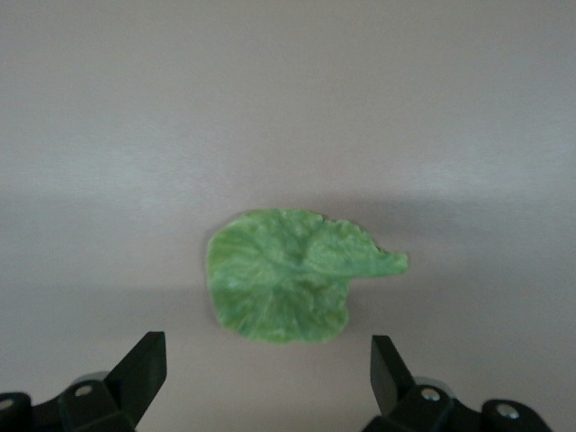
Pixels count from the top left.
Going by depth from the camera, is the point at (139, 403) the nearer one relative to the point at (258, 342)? yes
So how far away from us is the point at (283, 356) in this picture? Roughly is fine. ~277 mm
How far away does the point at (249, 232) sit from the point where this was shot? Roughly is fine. ~265 mm
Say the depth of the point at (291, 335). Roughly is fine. ~273 mm
